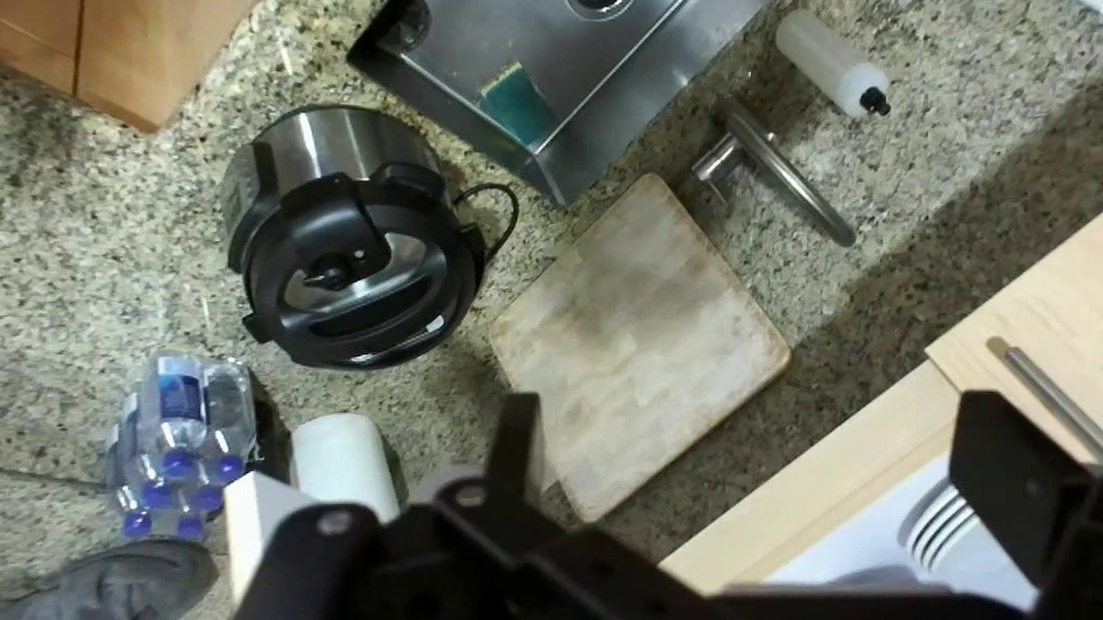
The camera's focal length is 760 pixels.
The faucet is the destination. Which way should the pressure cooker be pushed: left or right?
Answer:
right
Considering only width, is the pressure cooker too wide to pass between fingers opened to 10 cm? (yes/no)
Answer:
yes
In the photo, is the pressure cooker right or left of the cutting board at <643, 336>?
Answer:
left
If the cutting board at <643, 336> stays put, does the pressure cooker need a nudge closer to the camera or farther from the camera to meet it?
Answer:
farther
